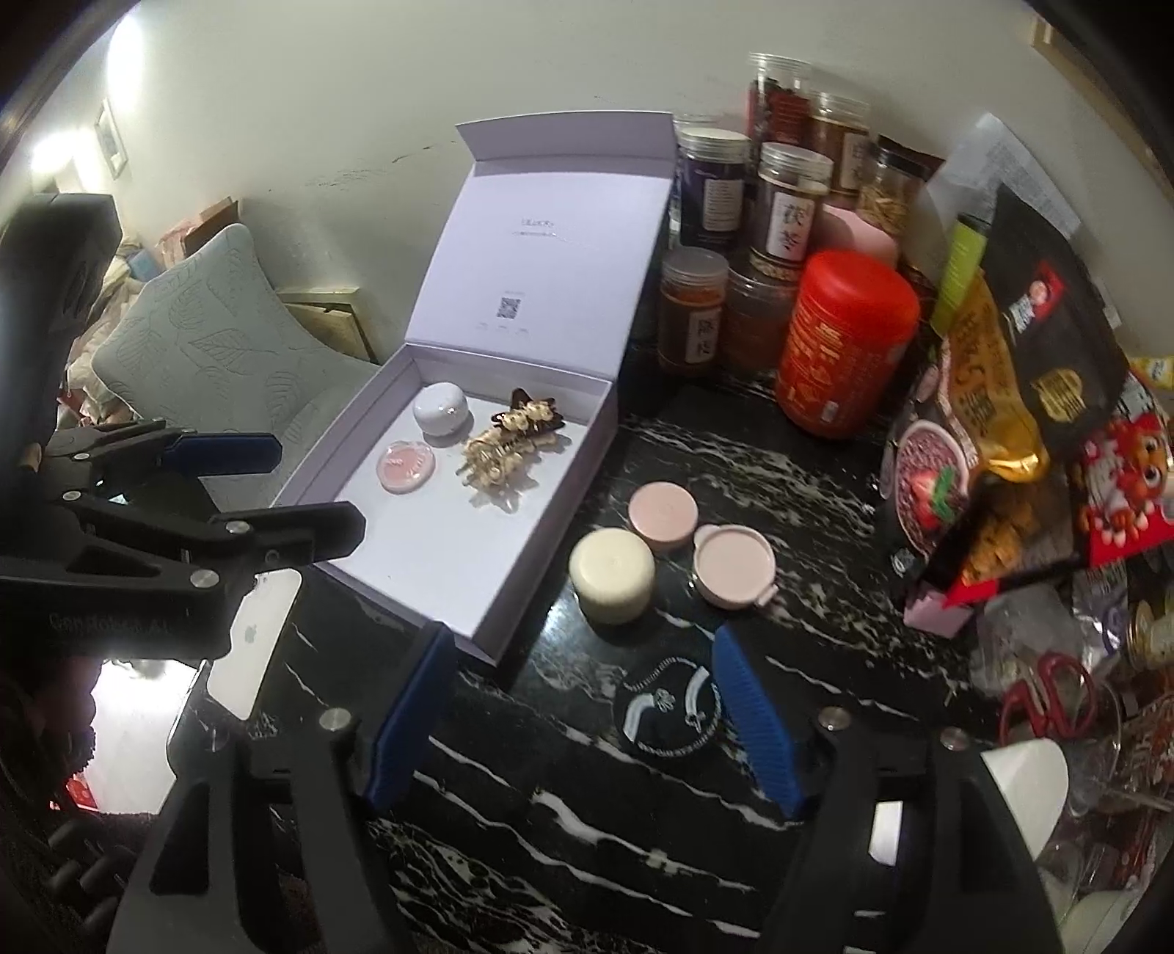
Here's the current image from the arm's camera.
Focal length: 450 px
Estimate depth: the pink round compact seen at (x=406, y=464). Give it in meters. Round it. 0.38m
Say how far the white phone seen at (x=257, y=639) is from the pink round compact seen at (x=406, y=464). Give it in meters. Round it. 0.21m
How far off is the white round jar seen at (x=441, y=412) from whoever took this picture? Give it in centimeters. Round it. 38cm
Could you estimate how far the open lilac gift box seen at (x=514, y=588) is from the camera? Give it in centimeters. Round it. 28cm
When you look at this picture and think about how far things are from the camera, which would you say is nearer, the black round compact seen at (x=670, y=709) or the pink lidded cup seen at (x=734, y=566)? the black round compact
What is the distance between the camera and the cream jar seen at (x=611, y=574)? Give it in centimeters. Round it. 27cm
